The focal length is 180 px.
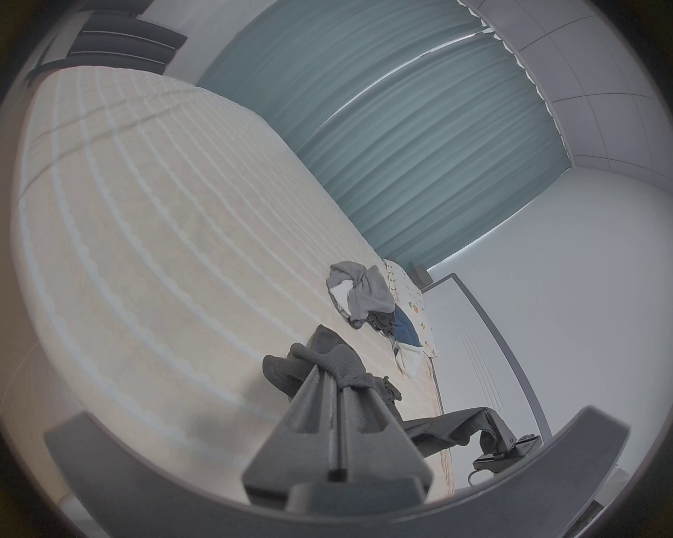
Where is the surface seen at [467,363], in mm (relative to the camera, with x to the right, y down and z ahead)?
(690, 499, 755)

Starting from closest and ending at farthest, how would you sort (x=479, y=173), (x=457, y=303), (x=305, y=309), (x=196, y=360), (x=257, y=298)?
(x=196, y=360) < (x=257, y=298) < (x=305, y=309) < (x=457, y=303) < (x=479, y=173)

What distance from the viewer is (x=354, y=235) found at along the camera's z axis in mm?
1176

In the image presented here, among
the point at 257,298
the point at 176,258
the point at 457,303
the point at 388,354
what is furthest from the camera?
the point at 457,303

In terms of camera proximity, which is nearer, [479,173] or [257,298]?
[257,298]

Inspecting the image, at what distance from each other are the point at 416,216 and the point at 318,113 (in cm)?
126.6

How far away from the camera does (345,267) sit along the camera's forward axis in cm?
60.4

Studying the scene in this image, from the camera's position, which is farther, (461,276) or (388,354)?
(461,276)

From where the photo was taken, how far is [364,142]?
132.9 centimetres

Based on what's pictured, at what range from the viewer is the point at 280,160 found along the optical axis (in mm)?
844

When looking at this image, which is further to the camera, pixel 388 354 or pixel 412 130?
pixel 412 130

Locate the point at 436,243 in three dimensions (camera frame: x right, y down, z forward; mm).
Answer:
(978, -246, 1627)

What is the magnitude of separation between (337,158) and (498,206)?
1598mm

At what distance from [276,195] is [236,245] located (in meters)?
0.332

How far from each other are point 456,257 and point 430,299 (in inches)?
22.44

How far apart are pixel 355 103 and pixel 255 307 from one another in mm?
1717

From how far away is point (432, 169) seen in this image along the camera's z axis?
4.356ft

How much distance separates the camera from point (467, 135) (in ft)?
3.674

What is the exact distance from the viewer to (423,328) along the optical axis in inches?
36.75

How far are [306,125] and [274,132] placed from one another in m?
0.378

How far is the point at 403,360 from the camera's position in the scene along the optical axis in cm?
60.8

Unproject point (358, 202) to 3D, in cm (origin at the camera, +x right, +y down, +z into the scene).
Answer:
(20.2, -60.0, 157.4)

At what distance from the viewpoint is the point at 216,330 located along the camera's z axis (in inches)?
8.86
